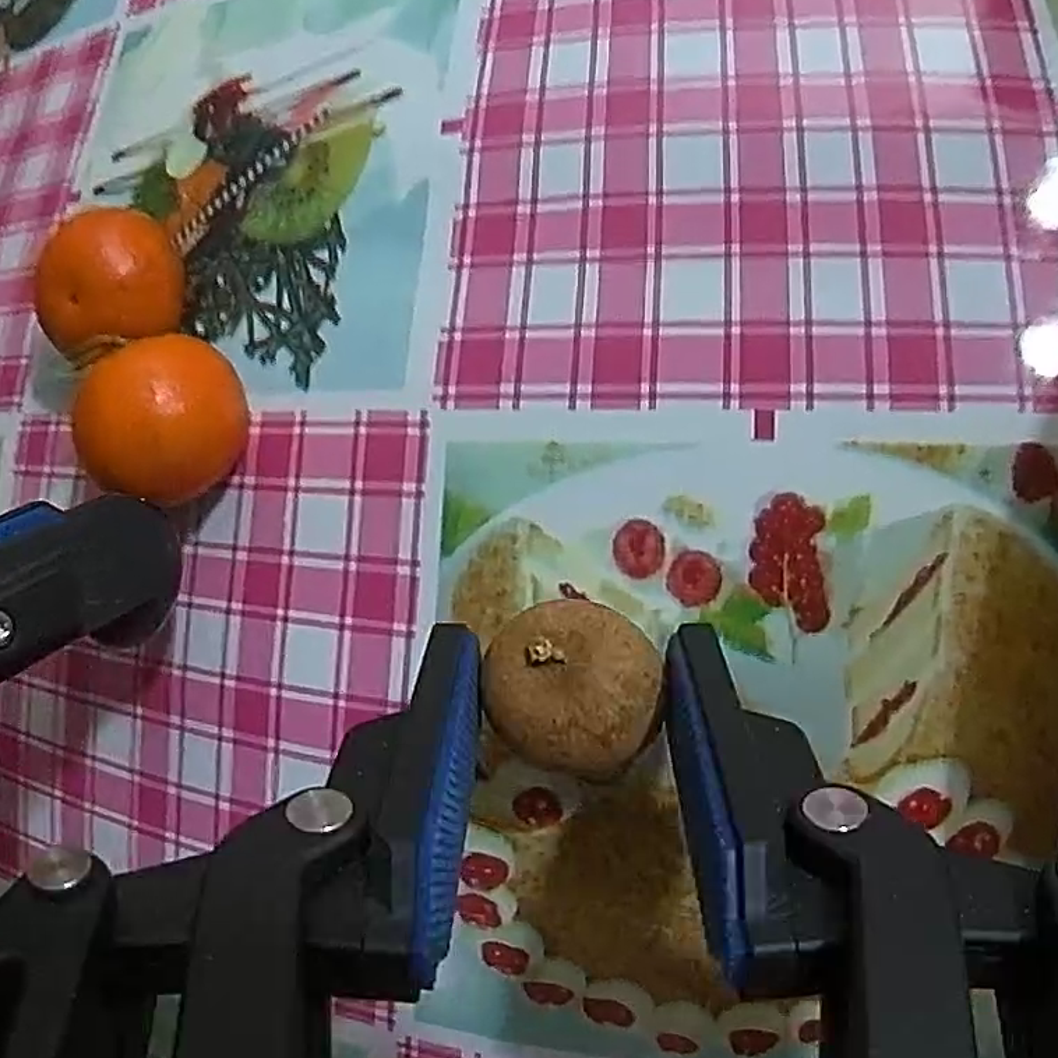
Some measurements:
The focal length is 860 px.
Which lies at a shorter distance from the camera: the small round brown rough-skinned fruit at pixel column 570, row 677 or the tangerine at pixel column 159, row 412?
the small round brown rough-skinned fruit
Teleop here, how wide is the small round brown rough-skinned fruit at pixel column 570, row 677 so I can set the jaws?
roughly 2.4 centimeters
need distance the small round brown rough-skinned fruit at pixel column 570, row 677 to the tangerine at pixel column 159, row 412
roughly 8.7 centimeters
